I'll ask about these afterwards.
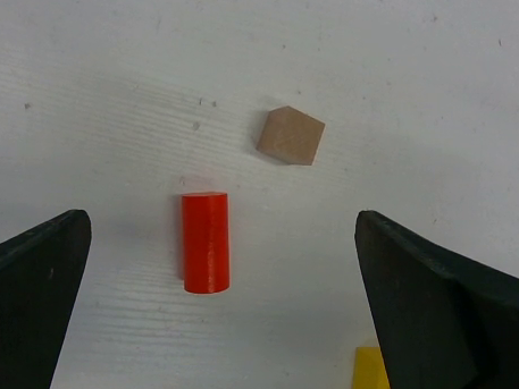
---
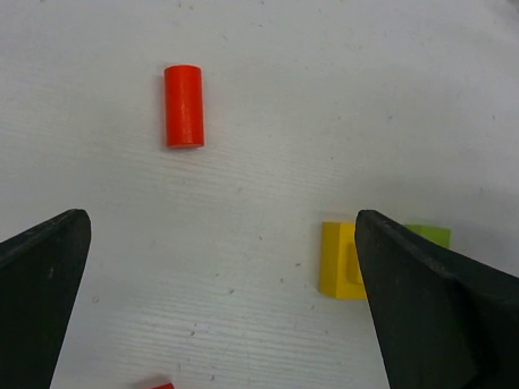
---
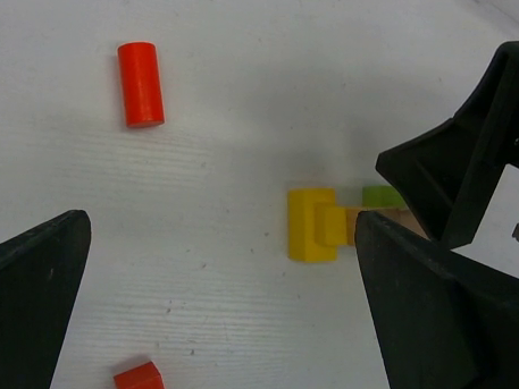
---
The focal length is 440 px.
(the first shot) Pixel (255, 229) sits 256 millimetres from the camera.
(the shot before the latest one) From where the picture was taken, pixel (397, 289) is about 115 millimetres away.
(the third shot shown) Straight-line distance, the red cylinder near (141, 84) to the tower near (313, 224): 145 millimetres.
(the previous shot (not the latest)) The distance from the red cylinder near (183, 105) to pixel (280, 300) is 146 millimetres.
